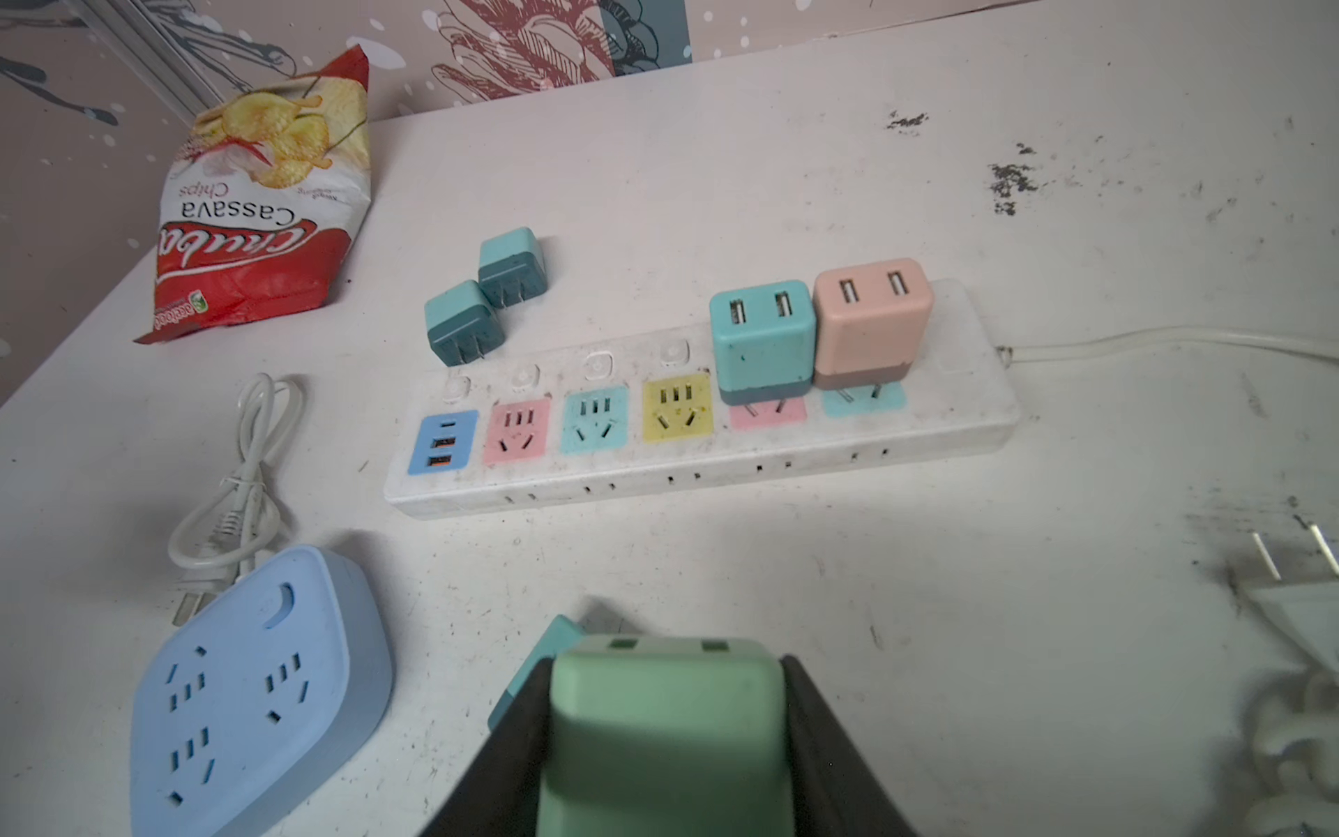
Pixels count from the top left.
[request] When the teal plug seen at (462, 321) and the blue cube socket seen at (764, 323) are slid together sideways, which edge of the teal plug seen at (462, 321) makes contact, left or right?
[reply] right
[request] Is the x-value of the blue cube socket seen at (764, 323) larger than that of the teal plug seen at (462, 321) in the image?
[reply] yes
